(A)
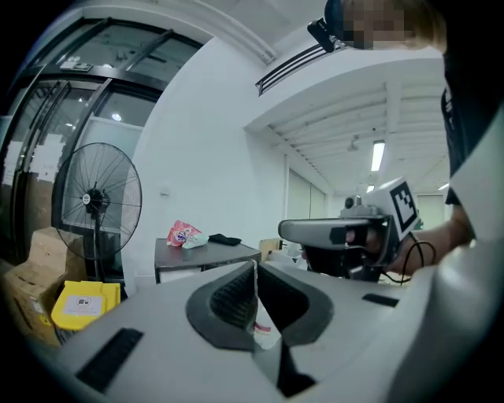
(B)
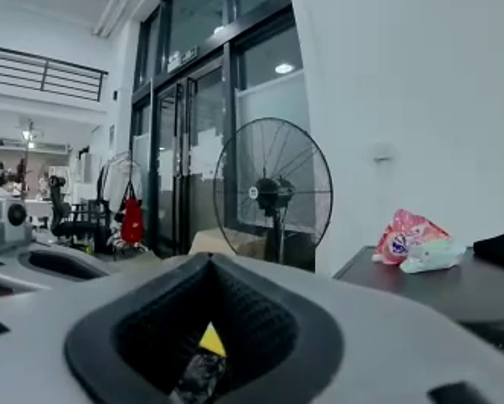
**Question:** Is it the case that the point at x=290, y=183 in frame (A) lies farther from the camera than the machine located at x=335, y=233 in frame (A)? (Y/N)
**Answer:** Y

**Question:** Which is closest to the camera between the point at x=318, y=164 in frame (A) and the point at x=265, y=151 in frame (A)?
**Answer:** The point at x=265, y=151 in frame (A) is the nearer one.

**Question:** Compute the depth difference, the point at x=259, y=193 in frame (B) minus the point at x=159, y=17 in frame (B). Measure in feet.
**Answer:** That's about -5.6 feet.

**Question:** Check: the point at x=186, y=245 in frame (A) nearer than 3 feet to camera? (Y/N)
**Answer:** Y

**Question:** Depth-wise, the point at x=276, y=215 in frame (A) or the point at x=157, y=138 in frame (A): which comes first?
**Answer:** Closer: the point at x=157, y=138 in frame (A)

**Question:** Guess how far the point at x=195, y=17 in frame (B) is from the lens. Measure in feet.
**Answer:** Around 8.1 feet.

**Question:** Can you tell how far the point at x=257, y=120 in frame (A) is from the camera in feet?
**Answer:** Around 5.0 feet.

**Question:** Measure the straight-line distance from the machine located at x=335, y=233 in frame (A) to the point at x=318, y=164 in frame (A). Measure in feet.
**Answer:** My estimate is 11.7 feet.

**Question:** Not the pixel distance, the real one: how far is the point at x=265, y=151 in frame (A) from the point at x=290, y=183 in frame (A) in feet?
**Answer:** It comes to 3.6 feet.

